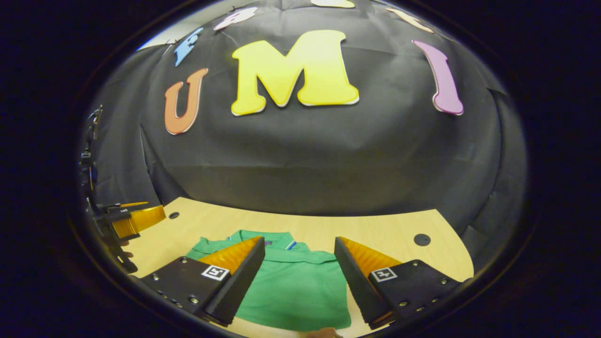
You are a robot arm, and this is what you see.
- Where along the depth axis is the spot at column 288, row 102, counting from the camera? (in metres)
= 0.352
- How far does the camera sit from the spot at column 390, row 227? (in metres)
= 0.342
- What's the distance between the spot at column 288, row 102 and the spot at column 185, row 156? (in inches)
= 18.0
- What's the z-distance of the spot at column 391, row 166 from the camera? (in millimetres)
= 352
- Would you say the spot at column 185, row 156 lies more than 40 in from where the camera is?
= nope
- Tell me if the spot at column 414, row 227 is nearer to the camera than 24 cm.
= nope
